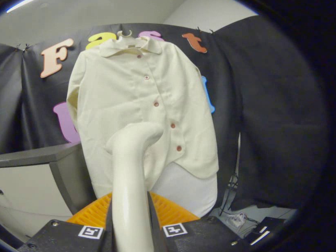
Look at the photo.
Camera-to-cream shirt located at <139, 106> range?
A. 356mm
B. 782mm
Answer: A
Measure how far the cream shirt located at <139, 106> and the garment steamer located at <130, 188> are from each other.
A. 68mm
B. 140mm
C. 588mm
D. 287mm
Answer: D
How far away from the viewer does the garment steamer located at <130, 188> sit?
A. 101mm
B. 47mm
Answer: A
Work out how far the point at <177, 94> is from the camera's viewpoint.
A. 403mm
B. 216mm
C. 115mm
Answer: A
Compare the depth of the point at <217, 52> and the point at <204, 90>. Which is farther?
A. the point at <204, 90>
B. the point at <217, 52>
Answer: B
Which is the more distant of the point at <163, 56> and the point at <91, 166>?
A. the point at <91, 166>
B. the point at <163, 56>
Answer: B
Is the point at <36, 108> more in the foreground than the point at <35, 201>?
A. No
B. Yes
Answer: A
